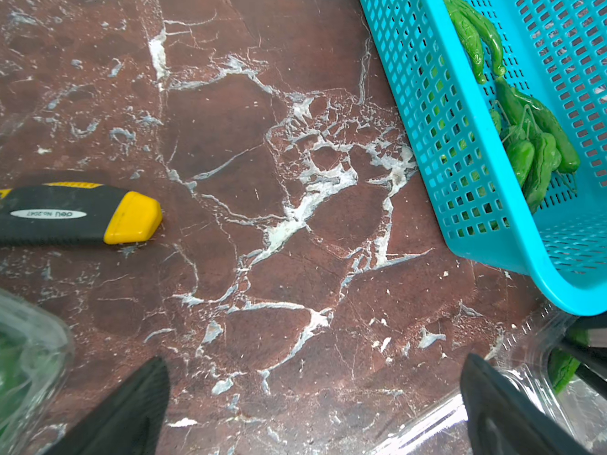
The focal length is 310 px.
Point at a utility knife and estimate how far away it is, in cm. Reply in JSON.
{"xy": [28, 215], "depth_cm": 17.7}
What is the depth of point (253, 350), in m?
0.208
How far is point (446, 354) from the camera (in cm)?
24.3
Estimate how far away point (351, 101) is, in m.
0.283
